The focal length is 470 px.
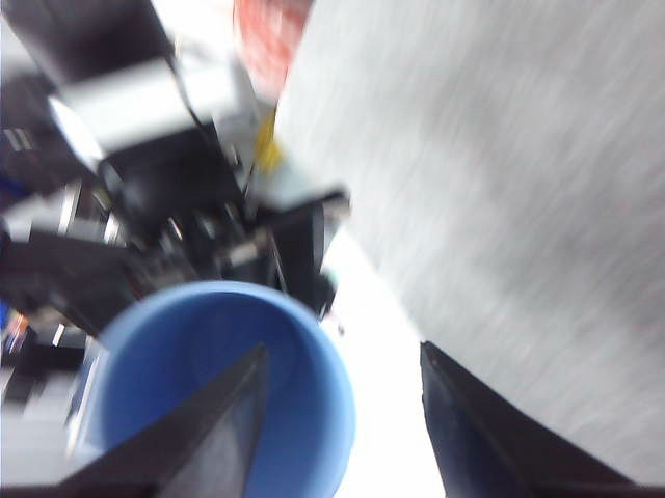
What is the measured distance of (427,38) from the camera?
474 mm

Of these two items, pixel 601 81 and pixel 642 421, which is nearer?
pixel 642 421

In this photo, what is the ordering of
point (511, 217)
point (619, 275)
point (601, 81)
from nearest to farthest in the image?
1. point (619, 275)
2. point (601, 81)
3. point (511, 217)

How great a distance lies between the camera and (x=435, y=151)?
1.412 feet

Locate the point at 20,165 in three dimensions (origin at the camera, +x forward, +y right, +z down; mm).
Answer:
(244, -166, -43)

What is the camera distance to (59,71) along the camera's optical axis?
19.5 cm

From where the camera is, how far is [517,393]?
0.311m

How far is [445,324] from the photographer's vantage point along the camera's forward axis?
380mm

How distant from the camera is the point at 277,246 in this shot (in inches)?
9.31

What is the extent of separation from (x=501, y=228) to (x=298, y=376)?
0.208 meters

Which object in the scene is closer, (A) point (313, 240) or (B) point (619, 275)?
(A) point (313, 240)

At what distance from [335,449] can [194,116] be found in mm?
157

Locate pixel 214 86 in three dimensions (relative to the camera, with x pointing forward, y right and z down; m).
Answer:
(0.214, -0.058, -0.073)

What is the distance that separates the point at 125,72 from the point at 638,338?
0.936ft

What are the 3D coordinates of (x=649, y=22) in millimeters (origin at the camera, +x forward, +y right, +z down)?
(279, 184, -135)

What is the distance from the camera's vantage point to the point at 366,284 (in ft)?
1.601

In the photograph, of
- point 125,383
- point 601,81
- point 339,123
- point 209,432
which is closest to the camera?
point 209,432

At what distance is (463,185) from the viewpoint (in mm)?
391

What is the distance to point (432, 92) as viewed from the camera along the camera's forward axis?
452 mm

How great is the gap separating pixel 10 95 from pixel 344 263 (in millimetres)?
361

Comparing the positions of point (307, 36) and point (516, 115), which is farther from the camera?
point (307, 36)

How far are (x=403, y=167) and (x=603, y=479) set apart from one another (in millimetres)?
418

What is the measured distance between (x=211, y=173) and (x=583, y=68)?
252mm
